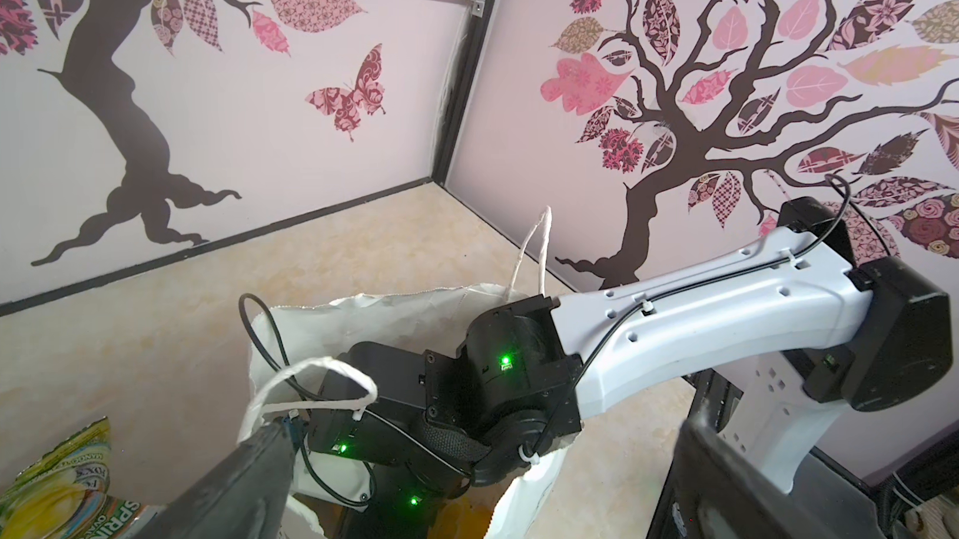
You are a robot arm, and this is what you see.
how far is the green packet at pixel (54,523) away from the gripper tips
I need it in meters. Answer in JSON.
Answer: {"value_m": 0.416}
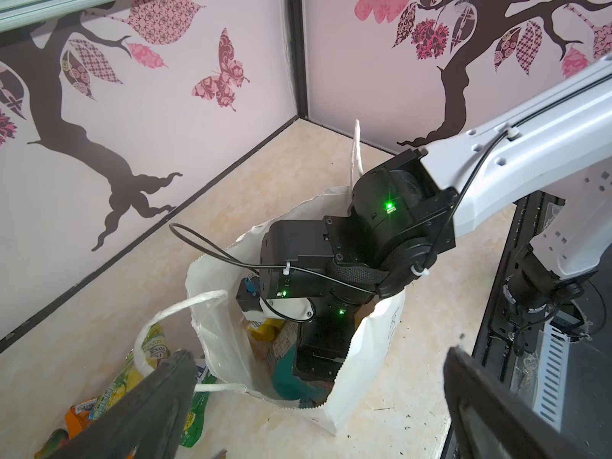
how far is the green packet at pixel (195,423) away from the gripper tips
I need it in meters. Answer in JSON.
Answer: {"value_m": 0.397}
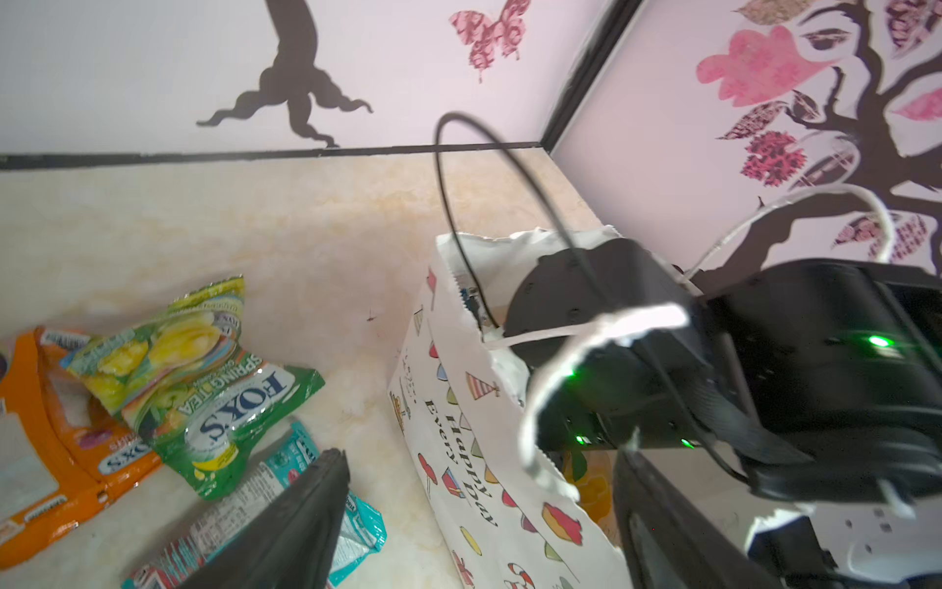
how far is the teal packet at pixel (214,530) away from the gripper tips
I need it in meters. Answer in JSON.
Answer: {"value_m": 0.287}
